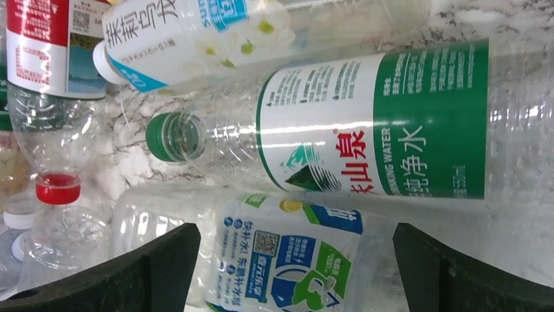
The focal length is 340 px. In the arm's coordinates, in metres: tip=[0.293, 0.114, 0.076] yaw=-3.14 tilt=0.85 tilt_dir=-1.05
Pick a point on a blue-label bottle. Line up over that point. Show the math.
Blue-label bottle: pixel (289, 271)
Going straight down, the gripper lands at: (296, 228)
Offset right in the image ≈ -0.002 m
Offset up in the image ≈ -0.019 m
Image right, in the arm's axes = (cos(yaw), sin(yaw)) = (cos(-3.14), sin(-3.14)) = (-1.000, -0.002)
Image up, in the arm's axes = (-sin(yaw), cos(yaw)) = (0.002, -1.000)
Move = offset right × image right + offset up × image up = -0.002 × (-1.000, -0.002) + (-0.019) × (0.002, -1.000) = (0.002, 0.019) m
Goal = tip + move = (0.293, 0.114) + (0.002, 0.019) = (0.295, 0.133) m
Distance to move = √(0.002² + 0.019²) = 0.019 m
Lined up before moving (within 0.02 m)? 0.019 < 0.02, so yes
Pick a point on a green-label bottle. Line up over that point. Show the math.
Green-label bottle: pixel (398, 125)
Going straight down, the gripper lands at: (296, 228)
Offset right in the image ≈ 0.044 m
Offset up in the image ≈ 0.045 m
Image right, in the arm's axes = (cos(yaw), sin(yaw)) = (cos(-3.14), sin(-3.14)) = (-1.000, -0.002)
Image up, in the arm's axes = (-sin(yaw), cos(yaw)) = (0.002, -1.000)
Move = offset right × image right + offset up × image up = 0.044 × (-1.000, -0.002) + 0.045 × (0.002, -1.000) = (-0.044, -0.045) m
Goal = tip + move = (0.293, 0.114) + (-0.044, -0.045) = (0.249, 0.069) m
Distance to move = √((-0.044)² + (-0.045)²) = 0.063 m
Lined up before moving (within 0.02 m)? 0.063 ≥ 0.02, so no
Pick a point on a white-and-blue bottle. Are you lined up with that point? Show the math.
White-and-blue bottle: pixel (196, 32)
Going straight down, the gripper lands at: (296, 228)
Offset right in the image ≈ -0.053 m
Offset up in the image ≈ 0.090 m
Image right, in the arm's axes = (cos(yaw), sin(yaw)) = (cos(-3.14), sin(-3.14)) = (-1.000, -0.002)
Image up, in the arm's axes = (-sin(yaw), cos(yaw)) = (0.002, -1.000)
Move = offset right × image right + offset up × image up = -0.053 × (-1.000, -0.002) + 0.090 × (0.002, -1.000) = (0.053, -0.090) m
Goal = tip + move = (0.293, 0.114) + (0.053, -0.090) = (0.346, 0.024) m
Distance to move = √(0.053² + (-0.090)²) = 0.104 m
Lined up (within 0.02 m)? 0.104 ≥ 0.02, so no
